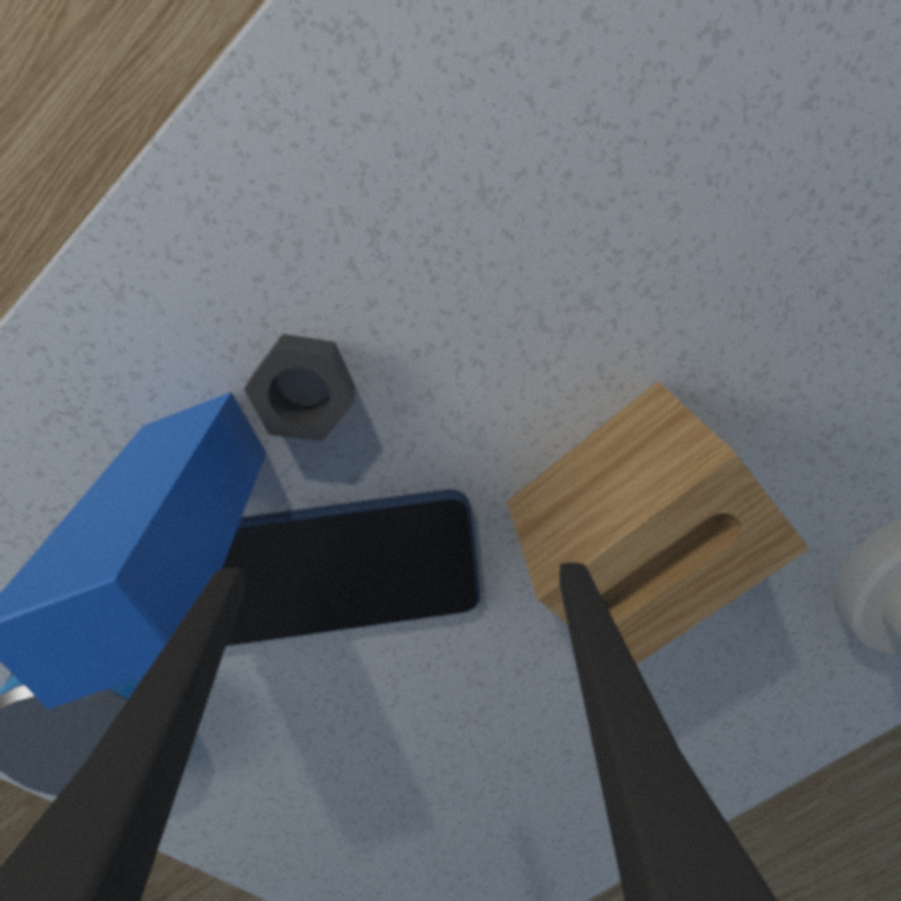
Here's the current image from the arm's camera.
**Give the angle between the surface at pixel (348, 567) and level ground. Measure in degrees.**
0

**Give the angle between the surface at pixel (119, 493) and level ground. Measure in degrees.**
90

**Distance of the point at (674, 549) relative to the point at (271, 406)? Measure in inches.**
7

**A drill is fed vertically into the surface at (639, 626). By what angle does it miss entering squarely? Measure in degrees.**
0

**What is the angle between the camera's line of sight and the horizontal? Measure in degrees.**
63

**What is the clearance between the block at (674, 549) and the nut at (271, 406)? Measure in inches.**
4

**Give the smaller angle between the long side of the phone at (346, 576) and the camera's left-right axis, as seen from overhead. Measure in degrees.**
6

